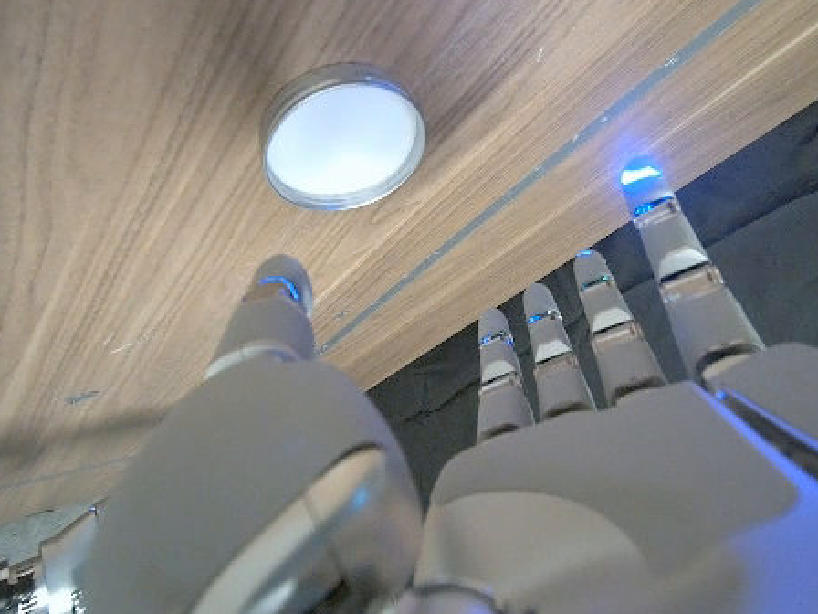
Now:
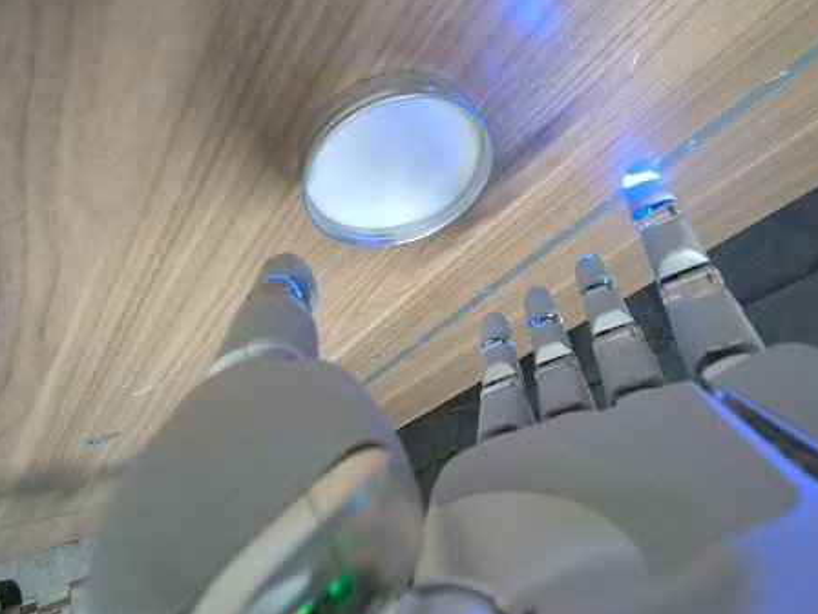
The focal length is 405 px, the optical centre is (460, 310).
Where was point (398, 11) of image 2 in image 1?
[337, 17]
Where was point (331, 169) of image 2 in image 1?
[288, 143]
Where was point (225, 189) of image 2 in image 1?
[196, 161]
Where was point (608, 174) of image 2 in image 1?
[535, 146]
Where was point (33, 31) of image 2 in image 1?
[43, 37]
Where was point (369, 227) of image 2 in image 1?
[325, 194]
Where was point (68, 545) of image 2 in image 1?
[43, 514]
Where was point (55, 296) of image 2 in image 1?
[46, 256]
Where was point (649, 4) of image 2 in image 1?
[544, 8]
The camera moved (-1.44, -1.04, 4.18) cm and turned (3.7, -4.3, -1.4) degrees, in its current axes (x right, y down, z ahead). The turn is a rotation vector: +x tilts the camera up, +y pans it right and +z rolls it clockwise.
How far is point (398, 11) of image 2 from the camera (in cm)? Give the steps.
In image 1: (337, 17)
Lens distortion: small, but non-square pixels can throw off triangulation
Depth ≈ 12.4 cm
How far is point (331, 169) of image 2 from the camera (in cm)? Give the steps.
In image 1: (288, 143)
Lens distortion: small, but non-square pixels can throw off triangulation
Depth ≈ 15.7 cm
